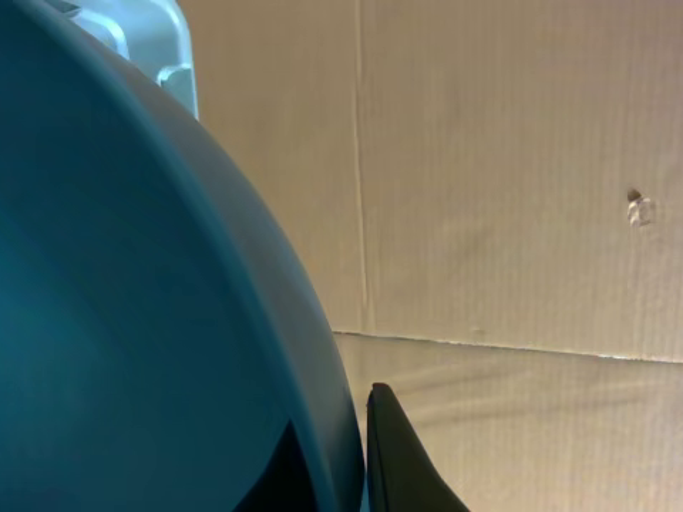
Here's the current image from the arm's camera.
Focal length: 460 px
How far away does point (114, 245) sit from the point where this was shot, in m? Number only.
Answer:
0.118
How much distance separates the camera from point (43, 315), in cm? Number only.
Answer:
13.2
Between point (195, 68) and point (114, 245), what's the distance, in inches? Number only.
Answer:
13.0
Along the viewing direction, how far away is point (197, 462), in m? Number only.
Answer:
0.124
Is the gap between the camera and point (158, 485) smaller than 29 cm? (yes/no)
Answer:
Yes
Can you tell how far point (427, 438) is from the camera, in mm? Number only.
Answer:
402
